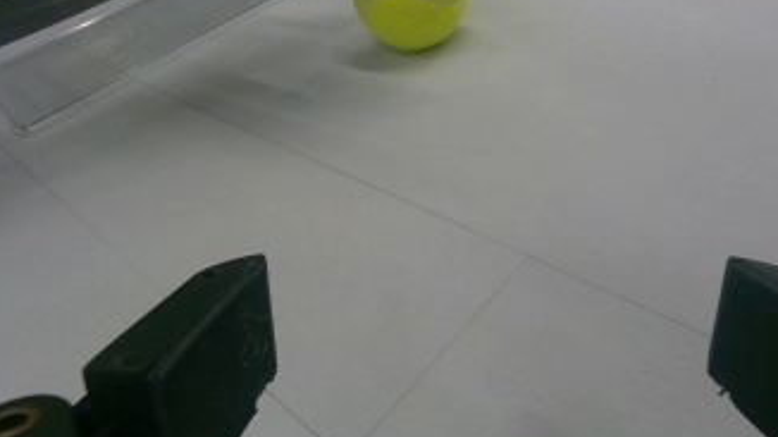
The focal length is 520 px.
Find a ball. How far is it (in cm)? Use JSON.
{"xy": [411, 5], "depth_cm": 27.8}
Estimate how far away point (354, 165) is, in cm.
24.6
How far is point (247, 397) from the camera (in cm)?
8.3
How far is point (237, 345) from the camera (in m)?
0.080
